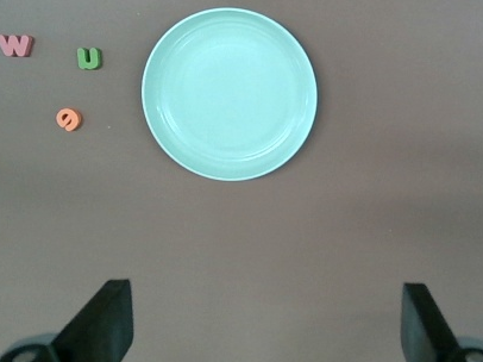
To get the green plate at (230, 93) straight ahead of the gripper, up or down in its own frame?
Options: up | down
up

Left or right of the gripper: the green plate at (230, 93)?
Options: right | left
left

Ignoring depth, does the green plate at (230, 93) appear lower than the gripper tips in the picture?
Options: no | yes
no

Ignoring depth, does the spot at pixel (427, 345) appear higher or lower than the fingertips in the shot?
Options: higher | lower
lower

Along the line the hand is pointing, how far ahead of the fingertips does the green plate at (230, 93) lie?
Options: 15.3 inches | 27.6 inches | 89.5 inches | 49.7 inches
15.3 inches

